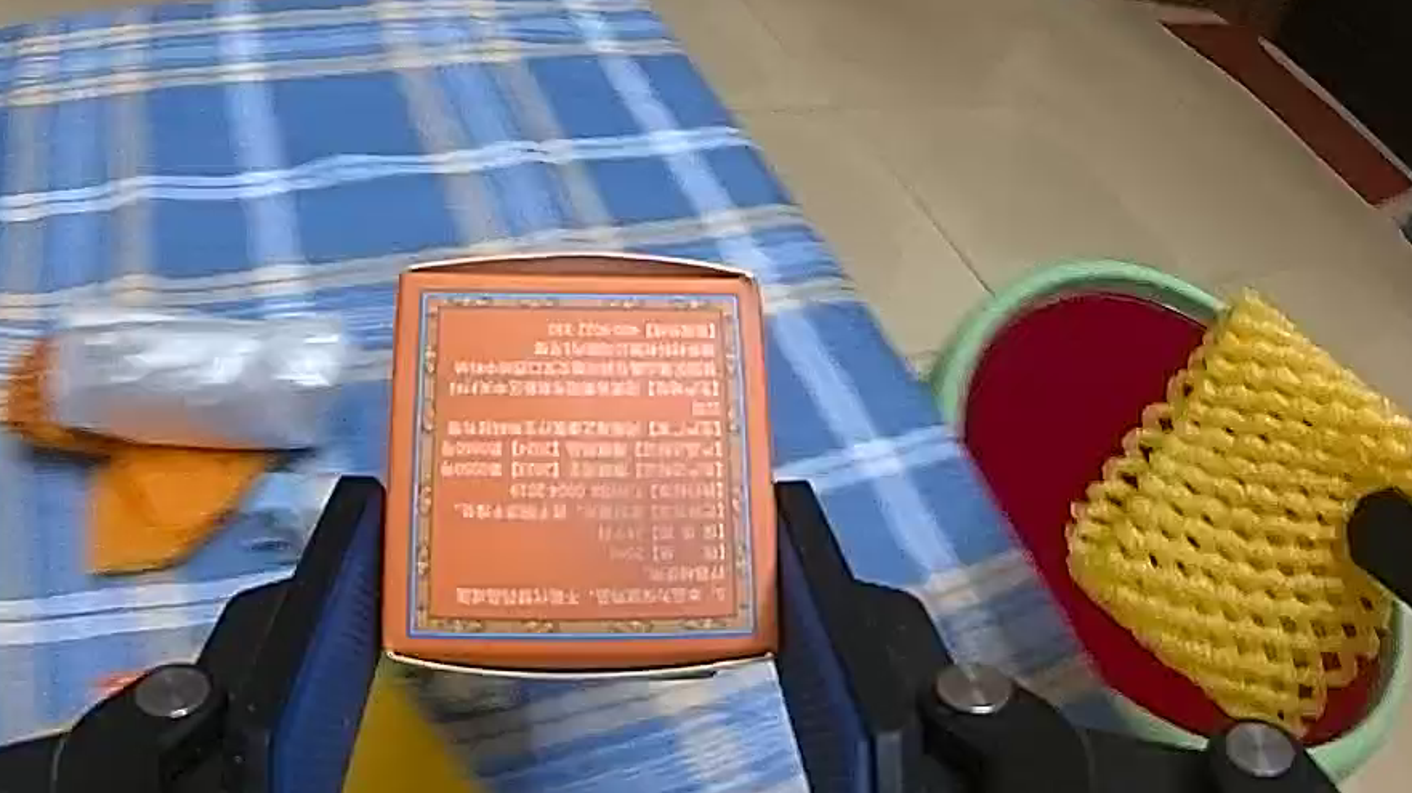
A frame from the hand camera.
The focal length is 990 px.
object width the orange box: 1.7 inches
